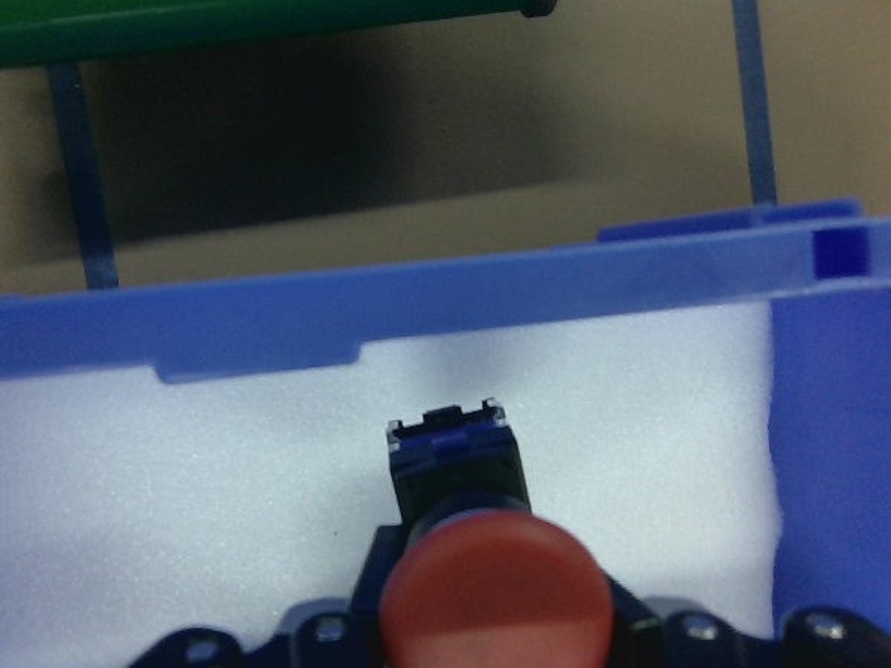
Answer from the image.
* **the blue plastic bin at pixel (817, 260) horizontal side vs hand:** right
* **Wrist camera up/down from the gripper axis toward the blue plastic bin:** up
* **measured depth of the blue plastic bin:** 111 millimeters
